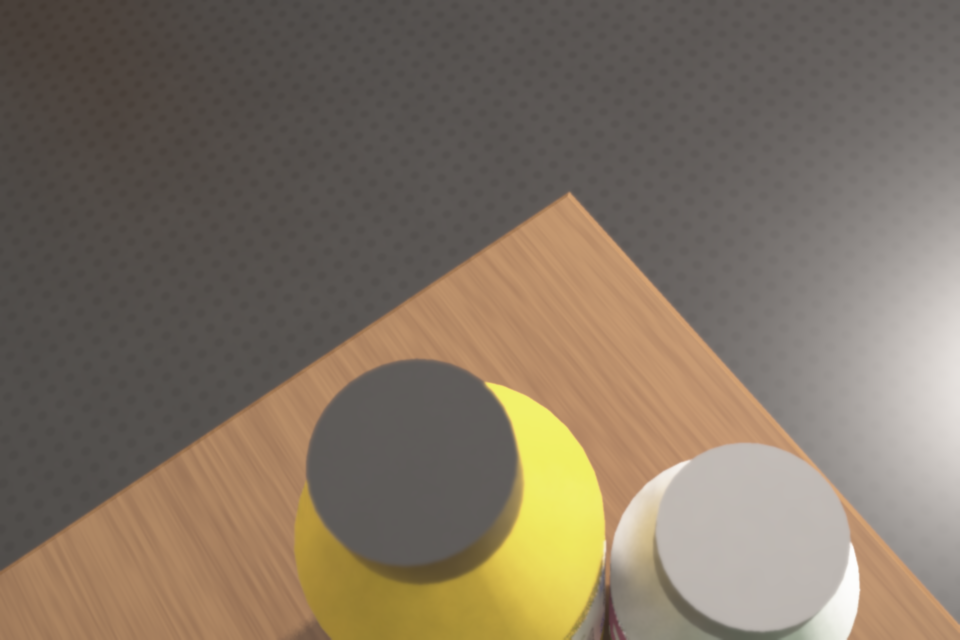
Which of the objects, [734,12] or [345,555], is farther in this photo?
[734,12]

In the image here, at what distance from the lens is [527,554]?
0.16m

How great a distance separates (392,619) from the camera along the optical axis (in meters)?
0.16

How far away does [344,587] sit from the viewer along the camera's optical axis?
16.6cm

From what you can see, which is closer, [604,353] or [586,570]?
[586,570]

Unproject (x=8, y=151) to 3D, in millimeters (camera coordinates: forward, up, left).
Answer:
(1241, 196, 549)

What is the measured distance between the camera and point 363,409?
15.2 cm

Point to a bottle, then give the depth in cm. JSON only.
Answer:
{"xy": [448, 514], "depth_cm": 14.5}

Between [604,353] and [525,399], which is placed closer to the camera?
[525,399]

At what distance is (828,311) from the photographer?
3.437 ft

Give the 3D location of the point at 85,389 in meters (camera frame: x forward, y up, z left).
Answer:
(1.099, -0.072, 0.407)

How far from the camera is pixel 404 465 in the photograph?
148 millimetres

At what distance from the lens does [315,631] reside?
0.26 m

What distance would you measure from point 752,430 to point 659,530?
10.9 centimetres

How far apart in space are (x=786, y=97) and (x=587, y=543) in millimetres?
1071

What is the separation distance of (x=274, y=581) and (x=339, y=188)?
0.93 m

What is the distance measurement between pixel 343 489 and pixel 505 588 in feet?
0.10

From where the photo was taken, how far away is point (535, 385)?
0.28 metres
